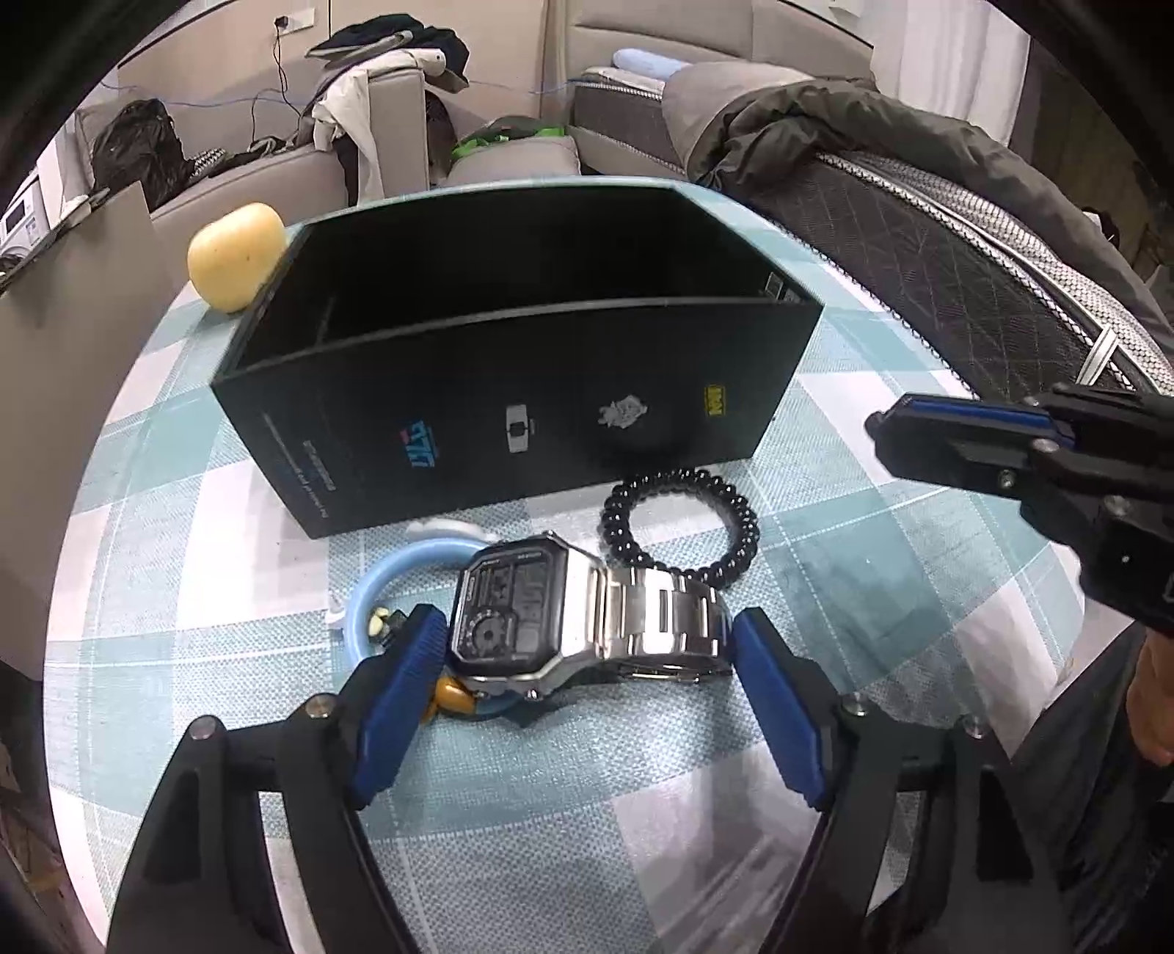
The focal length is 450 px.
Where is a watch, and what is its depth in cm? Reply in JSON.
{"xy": [540, 610], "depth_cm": 9.9}
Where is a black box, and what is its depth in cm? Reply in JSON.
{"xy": [438, 352], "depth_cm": 9.8}
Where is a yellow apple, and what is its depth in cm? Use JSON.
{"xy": [234, 253], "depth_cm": 18.4}
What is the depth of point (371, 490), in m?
0.13
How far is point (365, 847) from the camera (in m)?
0.04
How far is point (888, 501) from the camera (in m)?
0.17
